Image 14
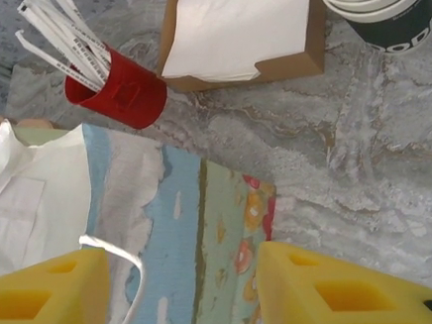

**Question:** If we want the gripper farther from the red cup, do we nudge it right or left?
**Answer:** Right.

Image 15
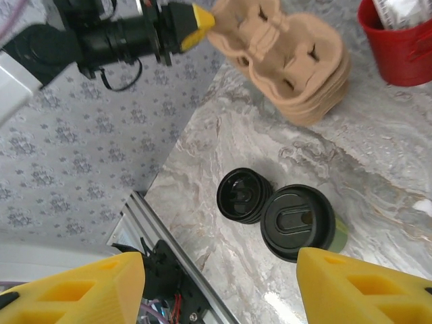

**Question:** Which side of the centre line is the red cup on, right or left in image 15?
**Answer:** Right.

